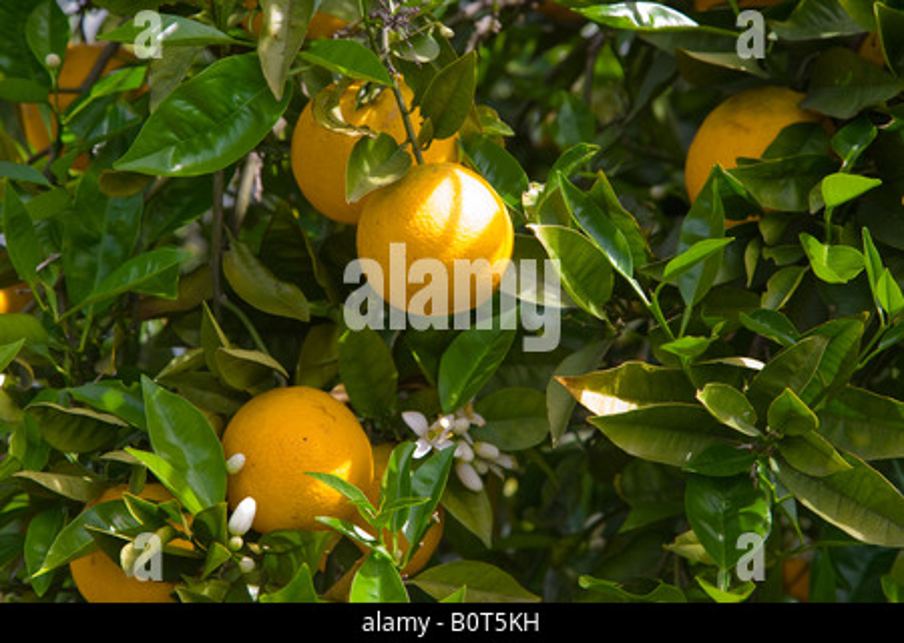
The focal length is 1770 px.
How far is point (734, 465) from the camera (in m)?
0.824
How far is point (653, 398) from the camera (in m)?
0.834
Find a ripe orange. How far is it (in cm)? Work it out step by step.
Pixel: (338, 147)
Edge pixels: (298, 181), (416, 109)
Size in the image = √((416 − 298)² + (181 − 109)²) = 138 px
Actual size ≈ 6.8 cm
Depth = focal length × actual size / size in the image = 1770 × 6.8 / 138 = 87.2 cm
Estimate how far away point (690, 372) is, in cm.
83.1
